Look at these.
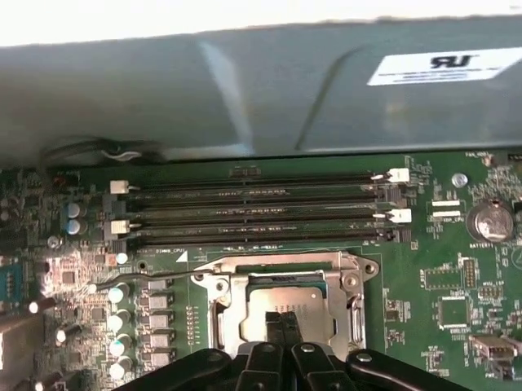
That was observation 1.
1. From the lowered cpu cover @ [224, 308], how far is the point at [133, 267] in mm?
approx 57 mm
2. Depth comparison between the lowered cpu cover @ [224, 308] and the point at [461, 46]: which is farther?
The lowered cpu cover @ [224, 308] is the farther one.
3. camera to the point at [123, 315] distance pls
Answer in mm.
Somewhere near 175 mm.
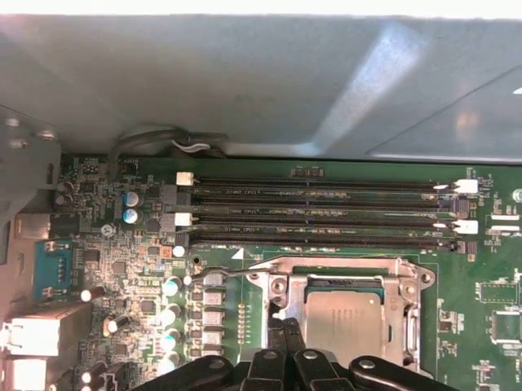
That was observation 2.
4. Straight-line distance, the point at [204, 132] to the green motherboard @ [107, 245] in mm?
About 88 mm apart.
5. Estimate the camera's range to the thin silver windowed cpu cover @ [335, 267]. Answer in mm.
The thin silver windowed cpu cover @ [335, 267] sits about 175 mm away.
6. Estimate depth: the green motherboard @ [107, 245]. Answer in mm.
Maybe 179 mm.
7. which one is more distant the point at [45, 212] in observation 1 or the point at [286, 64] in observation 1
Farther: the point at [45, 212] in observation 1
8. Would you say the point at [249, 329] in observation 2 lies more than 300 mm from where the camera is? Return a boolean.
false
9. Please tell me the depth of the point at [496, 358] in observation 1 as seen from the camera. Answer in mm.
162 mm from the camera.
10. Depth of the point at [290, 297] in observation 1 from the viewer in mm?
The point at [290, 297] in observation 1 sits about 169 mm away.
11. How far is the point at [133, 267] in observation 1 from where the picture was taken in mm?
The camera is 180 mm from the point at [133, 267] in observation 1.
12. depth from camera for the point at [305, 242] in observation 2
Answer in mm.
It's roughly 176 mm from the lens.
